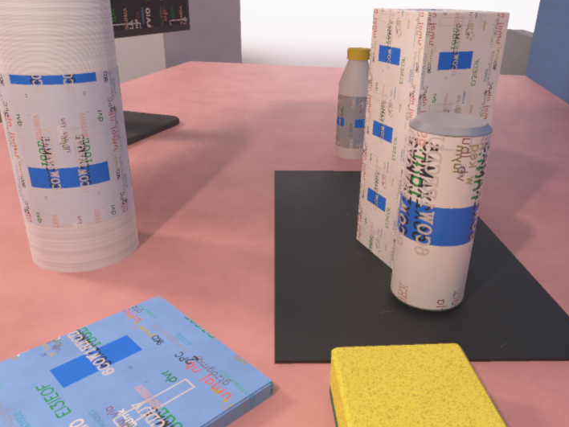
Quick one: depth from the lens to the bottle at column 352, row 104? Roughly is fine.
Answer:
68 centimeters
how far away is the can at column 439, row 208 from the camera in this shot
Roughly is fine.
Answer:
33 centimeters
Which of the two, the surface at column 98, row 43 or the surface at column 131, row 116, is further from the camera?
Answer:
The surface at column 131, row 116
